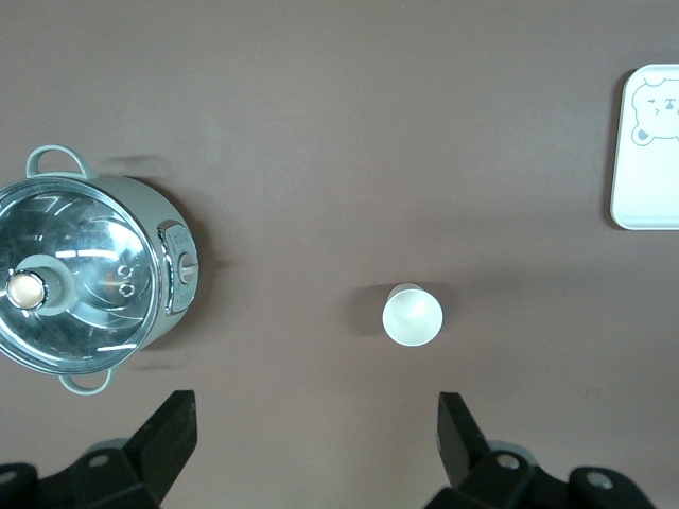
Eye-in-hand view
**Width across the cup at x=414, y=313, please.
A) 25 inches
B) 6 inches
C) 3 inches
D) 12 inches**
C

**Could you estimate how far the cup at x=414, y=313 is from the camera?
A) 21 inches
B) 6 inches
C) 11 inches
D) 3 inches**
A

